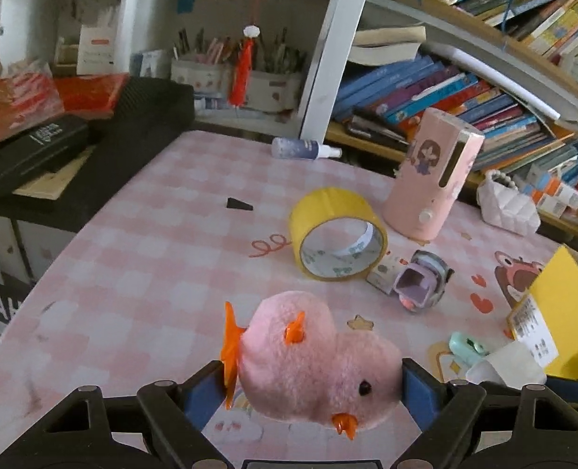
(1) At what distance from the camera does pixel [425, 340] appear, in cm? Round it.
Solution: Roughly 30 cm from the viewpoint.
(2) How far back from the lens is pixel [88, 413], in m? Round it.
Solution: The depth is 0.07 m.
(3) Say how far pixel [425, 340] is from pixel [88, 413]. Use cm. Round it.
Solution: Looks like 29 cm.
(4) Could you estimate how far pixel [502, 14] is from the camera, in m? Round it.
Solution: Around 0.46 m.
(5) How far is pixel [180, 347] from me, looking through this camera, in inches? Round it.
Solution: The camera is 10 in from pixel [180, 347].
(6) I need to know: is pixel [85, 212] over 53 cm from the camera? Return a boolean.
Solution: False
